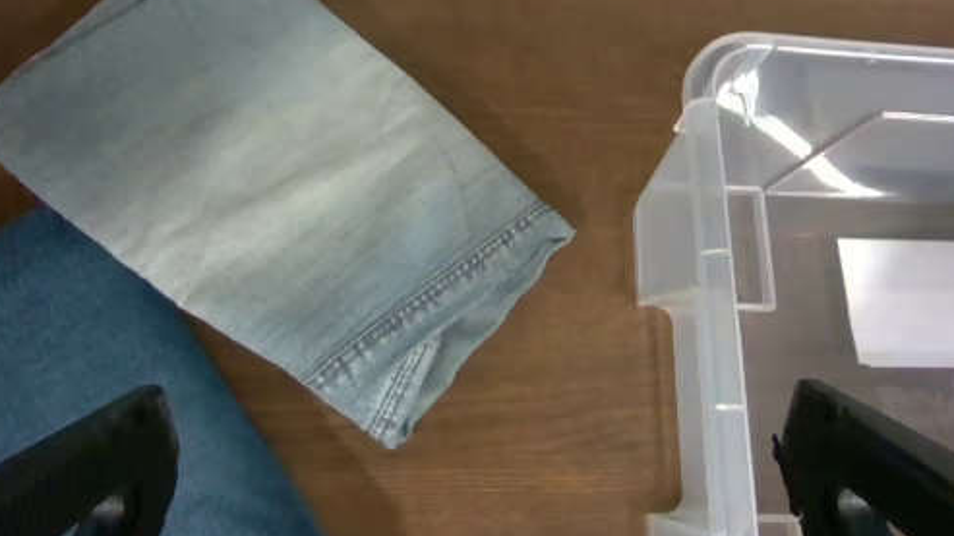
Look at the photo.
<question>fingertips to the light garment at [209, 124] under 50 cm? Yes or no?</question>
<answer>Yes.</answer>
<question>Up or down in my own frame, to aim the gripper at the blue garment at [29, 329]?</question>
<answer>down</answer>
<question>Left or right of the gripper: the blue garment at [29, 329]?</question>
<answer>left</answer>
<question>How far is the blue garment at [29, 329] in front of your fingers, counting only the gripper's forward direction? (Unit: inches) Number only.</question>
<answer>5.7</answer>
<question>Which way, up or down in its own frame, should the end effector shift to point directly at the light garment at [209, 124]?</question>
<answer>down</answer>
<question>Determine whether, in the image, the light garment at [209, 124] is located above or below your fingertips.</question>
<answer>Above.</answer>
